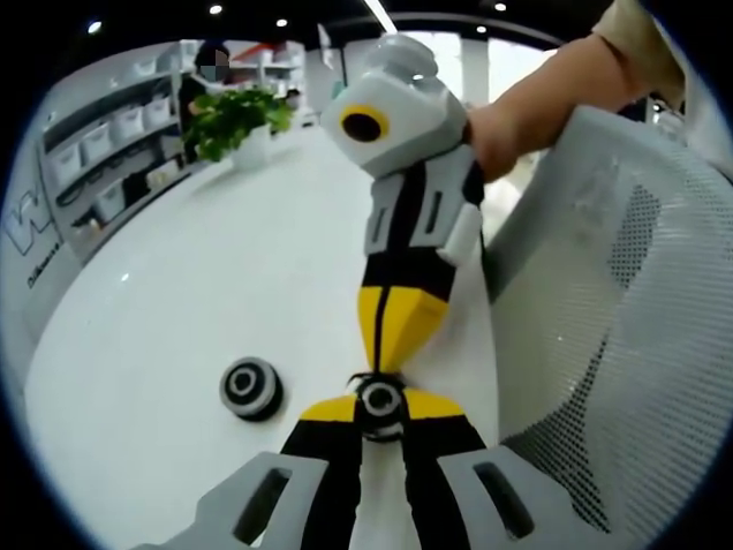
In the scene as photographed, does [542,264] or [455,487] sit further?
[542,264]

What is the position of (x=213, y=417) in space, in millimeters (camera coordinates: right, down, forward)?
(-111, 100, 128)

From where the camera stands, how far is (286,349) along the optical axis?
0.564 feet

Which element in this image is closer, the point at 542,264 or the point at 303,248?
the point at 542,264

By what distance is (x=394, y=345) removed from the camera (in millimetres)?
119

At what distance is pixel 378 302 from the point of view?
13.0 centimetres

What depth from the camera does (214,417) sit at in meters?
0.129

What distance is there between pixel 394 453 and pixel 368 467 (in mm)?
17

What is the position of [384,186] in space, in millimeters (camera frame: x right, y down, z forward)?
(12, -59, 155)

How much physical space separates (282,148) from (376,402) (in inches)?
41.20

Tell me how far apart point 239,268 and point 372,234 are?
18.7cm

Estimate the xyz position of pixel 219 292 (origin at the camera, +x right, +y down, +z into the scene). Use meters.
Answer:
(-0.159, 0.017, 0.231)

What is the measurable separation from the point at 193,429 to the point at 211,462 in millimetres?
32

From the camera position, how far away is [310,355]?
167mm

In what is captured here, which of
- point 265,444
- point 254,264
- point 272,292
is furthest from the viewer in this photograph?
point 254,264

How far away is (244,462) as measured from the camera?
106 millimetres

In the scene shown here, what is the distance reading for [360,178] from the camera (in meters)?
0.438

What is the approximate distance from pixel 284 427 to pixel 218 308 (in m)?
0.143

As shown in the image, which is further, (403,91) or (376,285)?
(376,285)

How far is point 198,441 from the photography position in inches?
4.45

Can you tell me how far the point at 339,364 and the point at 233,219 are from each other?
340mm

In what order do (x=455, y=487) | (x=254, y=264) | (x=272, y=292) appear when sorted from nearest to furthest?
(x=455, y=487)
(x=272, y=292)
(x=254, y=264)

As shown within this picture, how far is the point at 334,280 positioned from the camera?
0.737 feet
